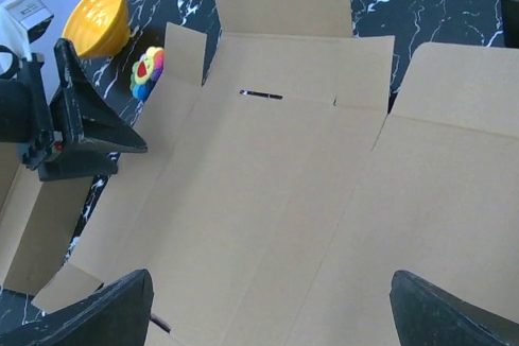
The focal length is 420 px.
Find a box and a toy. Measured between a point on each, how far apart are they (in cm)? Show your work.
Box: at (278, 214), depth ≈ 37.7 cm
Toy: at (146, 71), depth ≈ 52.6 cm
Gap across the image ≈ 24.9 cm
Depth gap = 52.6 - 37.7 = 14.9 cm
Total distance = √(gap across the image² + depth gap²) = √(24.9² + 14.9²) = 29.0 cm
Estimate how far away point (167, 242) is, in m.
0.436
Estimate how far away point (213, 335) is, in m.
0.370
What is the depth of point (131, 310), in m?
0.126
